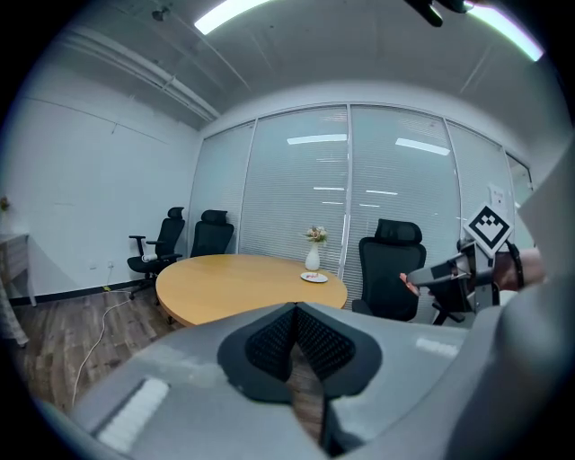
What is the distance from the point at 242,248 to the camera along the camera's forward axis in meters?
1.46

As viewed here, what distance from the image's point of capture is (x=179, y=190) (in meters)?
1.71

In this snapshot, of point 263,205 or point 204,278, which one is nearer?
point 204,278

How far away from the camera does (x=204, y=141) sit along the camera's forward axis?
5.862ft

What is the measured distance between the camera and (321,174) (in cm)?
116.1

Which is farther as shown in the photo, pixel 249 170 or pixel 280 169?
pixel 249 170

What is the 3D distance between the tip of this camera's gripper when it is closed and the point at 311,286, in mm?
575

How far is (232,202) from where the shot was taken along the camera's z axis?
150.7 cm

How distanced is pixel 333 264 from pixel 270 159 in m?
1.23

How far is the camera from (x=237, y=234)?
4.781ft

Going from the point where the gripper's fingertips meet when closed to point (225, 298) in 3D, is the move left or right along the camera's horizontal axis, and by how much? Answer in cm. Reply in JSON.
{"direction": "left", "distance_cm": 23.8}

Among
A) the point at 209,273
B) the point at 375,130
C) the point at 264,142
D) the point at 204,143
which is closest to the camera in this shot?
the point at 209,273

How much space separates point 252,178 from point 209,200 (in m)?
0.74

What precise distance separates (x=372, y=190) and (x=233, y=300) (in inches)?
47.95

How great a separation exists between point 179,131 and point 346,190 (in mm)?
2690

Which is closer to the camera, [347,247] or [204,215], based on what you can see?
[347,247]

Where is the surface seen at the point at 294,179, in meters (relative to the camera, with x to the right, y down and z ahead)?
(0.037, -0.506, 1.251)

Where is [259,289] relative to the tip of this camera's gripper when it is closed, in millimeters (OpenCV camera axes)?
(-140, 193, 432)

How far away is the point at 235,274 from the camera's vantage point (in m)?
0.68

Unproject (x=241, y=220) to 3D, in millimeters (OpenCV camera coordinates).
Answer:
(-547, -125, 1456)

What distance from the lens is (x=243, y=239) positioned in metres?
1.45

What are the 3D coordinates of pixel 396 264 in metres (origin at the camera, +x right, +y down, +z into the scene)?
(0.718, 0.222, 0.768)

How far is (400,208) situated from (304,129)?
1195mm

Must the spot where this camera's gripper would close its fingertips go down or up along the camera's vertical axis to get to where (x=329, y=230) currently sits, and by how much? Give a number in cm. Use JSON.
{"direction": "up", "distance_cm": 6.5}

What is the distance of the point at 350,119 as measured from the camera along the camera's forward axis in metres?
1.04

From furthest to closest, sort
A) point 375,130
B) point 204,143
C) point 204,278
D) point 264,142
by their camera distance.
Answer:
point 204,143 > point 264,142 > point 375,130 > point 204,278

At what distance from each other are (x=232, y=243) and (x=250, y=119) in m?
1.62
